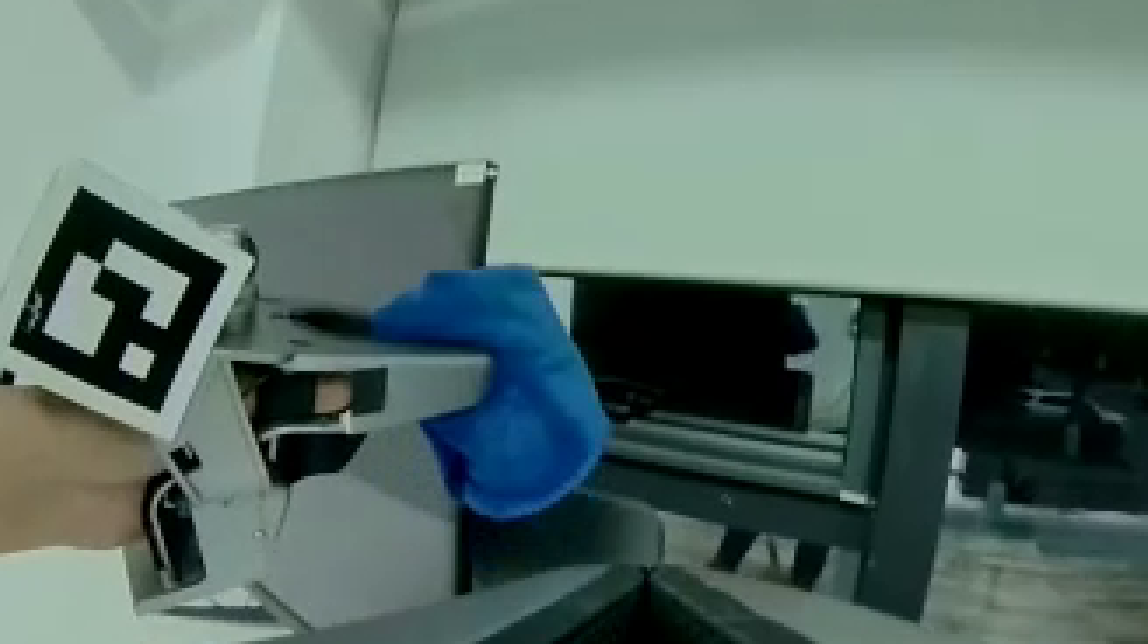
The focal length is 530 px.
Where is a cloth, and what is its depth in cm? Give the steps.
Position in the image: (505, 386)
Edge pixels: (441, 270), (555, 502)
Size in the image = √((555 - 441)² + (502 - 270)²) = 258 px
Real size ≈ 12.3 cm
Distance = focal length · real size / size in the image = 530 · 12.3 / 258 = 25.3 cm
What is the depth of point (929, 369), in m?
0.55
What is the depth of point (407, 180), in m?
0.30
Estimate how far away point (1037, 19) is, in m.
0.47
